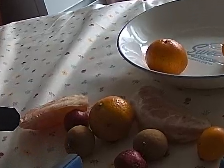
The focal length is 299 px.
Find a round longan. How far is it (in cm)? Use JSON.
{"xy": [150, 143], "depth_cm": 22.4}
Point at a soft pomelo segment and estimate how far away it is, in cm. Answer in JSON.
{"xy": [169, 115], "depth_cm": 24.5}
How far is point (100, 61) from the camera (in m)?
0.383
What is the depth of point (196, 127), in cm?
23.5
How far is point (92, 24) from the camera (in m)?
0.462
